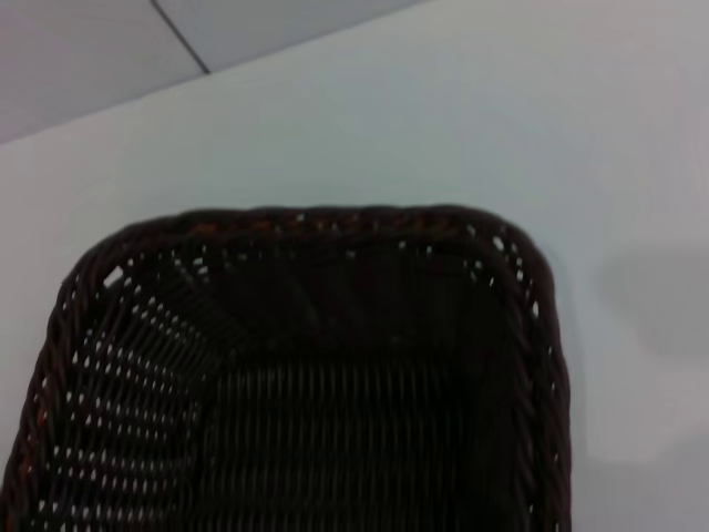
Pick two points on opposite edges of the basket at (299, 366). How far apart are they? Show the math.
True size ~ 21.0 cm
Edges: (34, 369), (566, 369)
Size in the image = 566 - 34 = 532 px
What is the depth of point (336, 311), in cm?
33.1
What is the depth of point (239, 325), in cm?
35.4
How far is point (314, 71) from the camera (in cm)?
44.5
